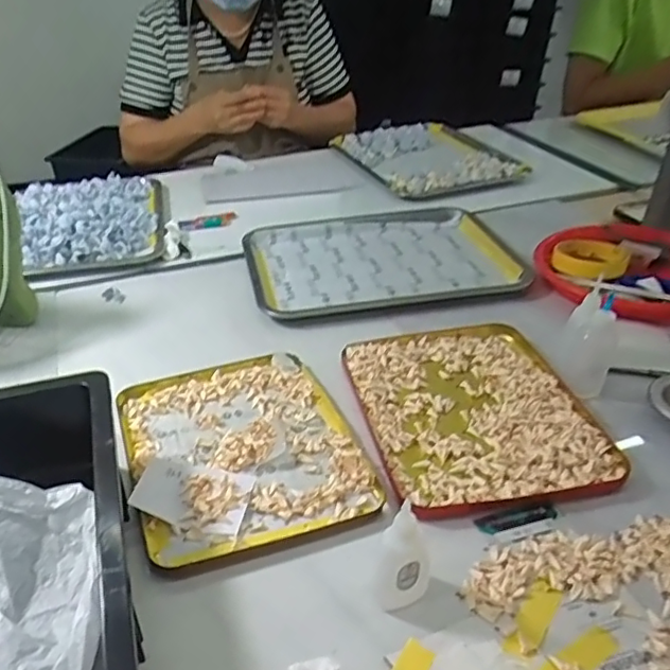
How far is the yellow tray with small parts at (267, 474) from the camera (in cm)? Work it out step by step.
Edges: (130, 503), (362, 445)
True span ~ 22.4 cm
Apparent span = sqrt((362 - 130)**2 + (503 - 445)**2) = 239 px
Focal length ~ 600 px
Distance from the camera = focal length * true span / apparent span = 600 * 22.4 / 239 = 56.2 cm
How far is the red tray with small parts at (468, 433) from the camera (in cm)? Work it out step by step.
Edges: (344, 349), (628, 473)
True span ~ 30.1 cm
Apparent span = sqrt((628 - 344)**2 + (473 - 349)**2) = 310 px
Distance from the camera = focal length * true span / apparent span = 600 * 30.1 / 310 = 58.3 cm
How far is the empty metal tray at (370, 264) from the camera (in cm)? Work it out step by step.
Edges: (251, 285), (512, 252)
True span ~ 36.2 cm
Apparent span = sqrt((512 - 251)**2 + (285 - 252)**2) = 263 px
Distance from the camera = focal length * true span / apparent span = 600 * 36.2 / 263 = 82.6 cm
